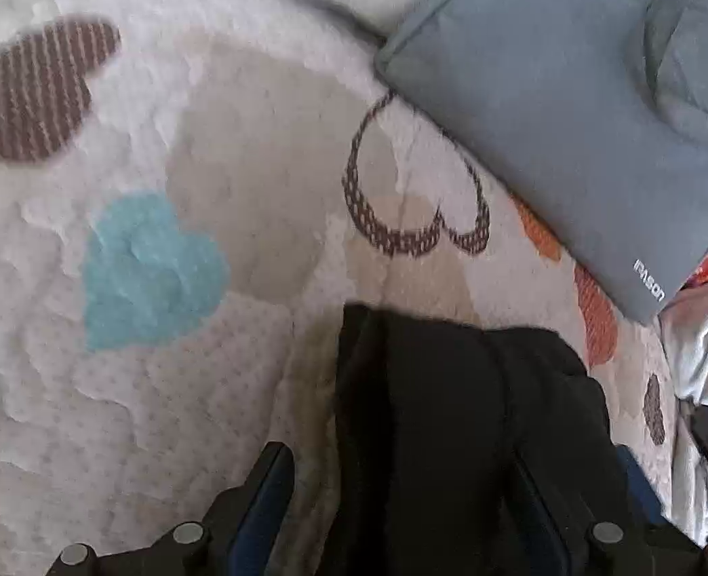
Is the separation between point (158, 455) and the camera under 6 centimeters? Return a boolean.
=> false
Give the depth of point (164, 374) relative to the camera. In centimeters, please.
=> 12 centimeters
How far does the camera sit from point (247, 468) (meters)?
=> 0.12 meters
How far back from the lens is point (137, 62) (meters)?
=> 0.14 meters
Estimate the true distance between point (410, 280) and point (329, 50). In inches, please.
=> 6 inches
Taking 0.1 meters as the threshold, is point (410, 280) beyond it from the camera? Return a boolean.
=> true
